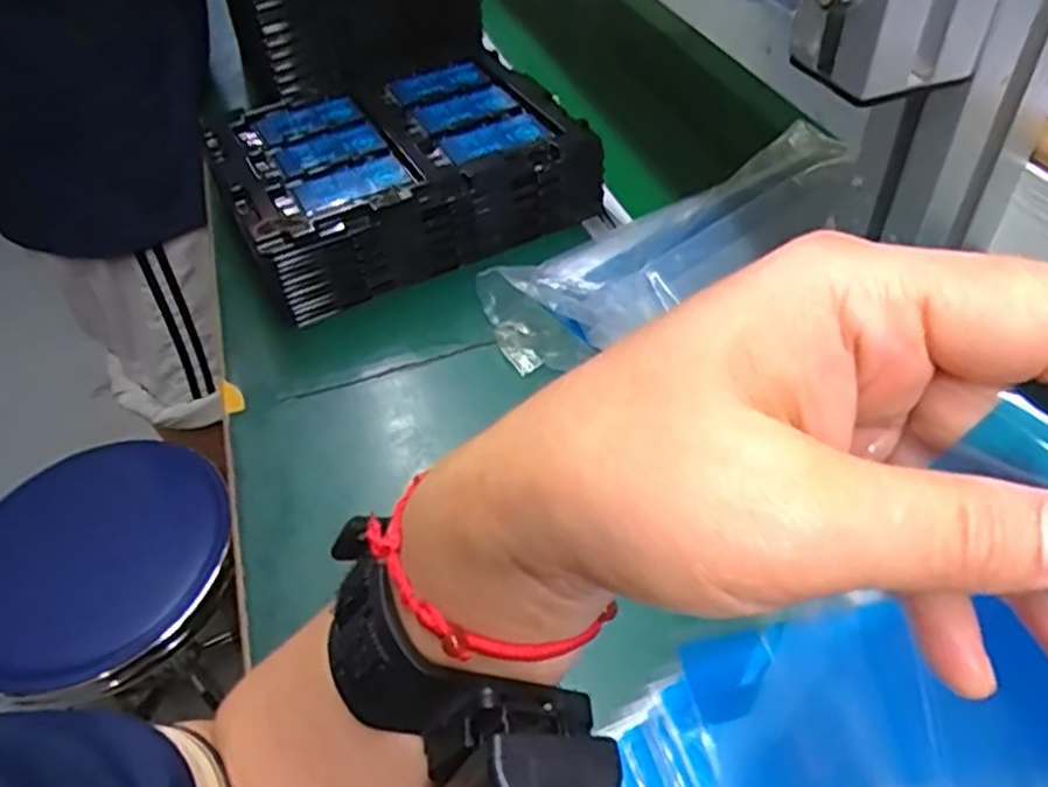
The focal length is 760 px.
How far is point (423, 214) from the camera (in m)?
0.581
